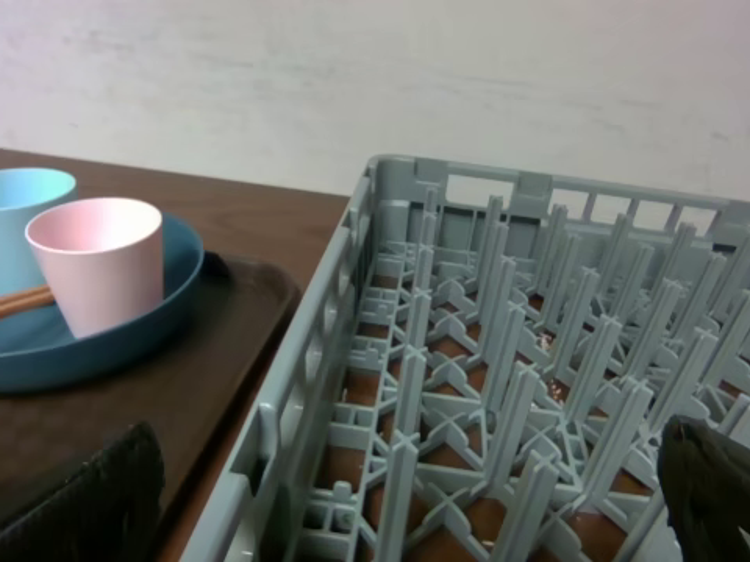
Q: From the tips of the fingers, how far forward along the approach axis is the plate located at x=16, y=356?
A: 6.0 in.
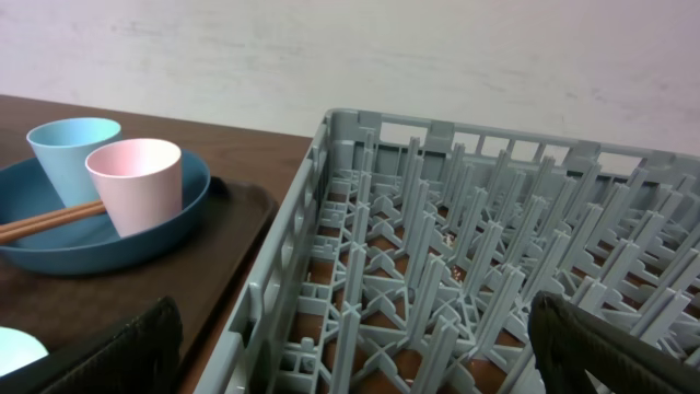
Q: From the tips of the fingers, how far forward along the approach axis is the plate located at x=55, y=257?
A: 6.0 in.
